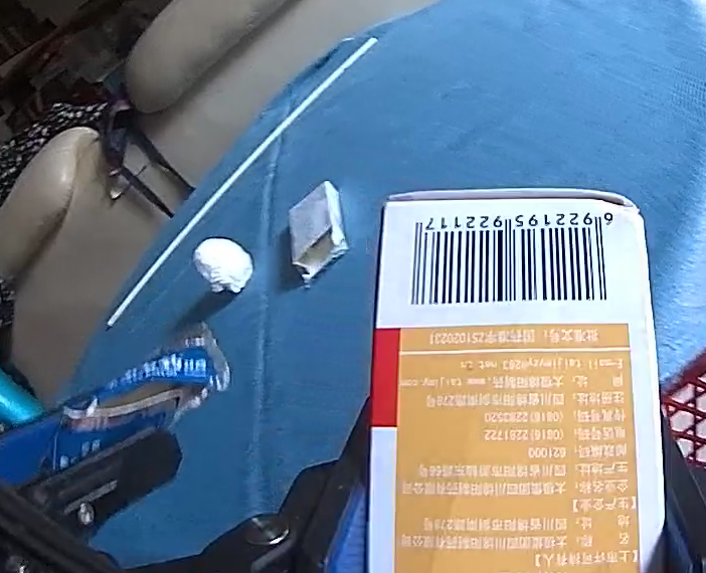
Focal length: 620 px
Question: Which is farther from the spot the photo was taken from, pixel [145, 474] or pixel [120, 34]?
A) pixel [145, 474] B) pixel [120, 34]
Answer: B)

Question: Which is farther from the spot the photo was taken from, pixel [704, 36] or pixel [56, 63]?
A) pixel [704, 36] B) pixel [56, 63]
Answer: B)

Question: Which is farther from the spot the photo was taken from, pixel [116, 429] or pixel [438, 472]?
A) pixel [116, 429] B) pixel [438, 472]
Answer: A)

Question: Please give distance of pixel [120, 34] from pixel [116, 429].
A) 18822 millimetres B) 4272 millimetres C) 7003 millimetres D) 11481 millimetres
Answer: B)

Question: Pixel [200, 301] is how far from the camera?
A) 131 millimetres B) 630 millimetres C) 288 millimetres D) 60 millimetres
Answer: B)

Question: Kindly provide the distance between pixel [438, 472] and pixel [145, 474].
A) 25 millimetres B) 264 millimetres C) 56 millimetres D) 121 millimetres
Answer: D)

